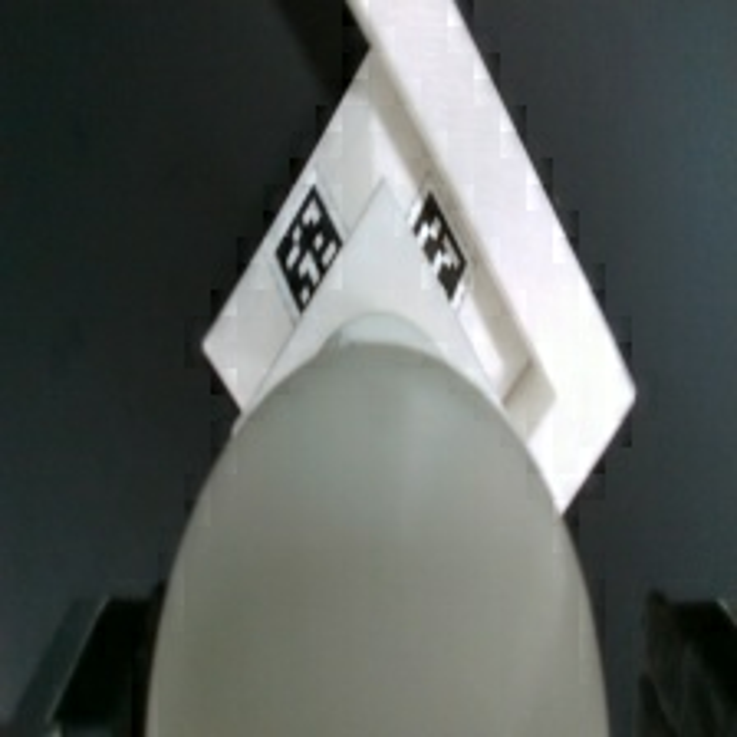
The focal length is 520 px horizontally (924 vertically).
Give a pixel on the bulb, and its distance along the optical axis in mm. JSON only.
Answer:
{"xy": [380, 544], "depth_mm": 72}

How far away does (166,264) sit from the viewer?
194mm

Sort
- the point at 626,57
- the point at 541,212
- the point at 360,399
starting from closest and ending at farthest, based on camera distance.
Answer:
1. the point at 360,399
2. the point at 541,212
3. the point at 626,57

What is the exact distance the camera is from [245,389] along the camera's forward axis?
188mm

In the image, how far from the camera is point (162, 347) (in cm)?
19.8

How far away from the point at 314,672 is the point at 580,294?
0.132m

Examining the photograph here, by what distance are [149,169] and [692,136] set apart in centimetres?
20.1

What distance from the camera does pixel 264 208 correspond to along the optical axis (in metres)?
0.192

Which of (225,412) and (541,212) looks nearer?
(541,212)

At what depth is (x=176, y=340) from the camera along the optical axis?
198mm

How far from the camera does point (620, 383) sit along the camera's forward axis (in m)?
0.178

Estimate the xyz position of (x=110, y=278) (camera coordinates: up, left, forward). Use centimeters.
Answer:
(1.8, 9.8, 19.3)

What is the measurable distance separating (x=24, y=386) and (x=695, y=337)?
0.855ft

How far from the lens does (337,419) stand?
0.247 ft

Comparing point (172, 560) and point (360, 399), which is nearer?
point (360, 399)

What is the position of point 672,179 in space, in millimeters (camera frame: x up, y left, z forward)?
(39, -113, 198)

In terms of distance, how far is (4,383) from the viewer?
0.647 ft

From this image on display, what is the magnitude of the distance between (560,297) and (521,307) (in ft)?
0.043
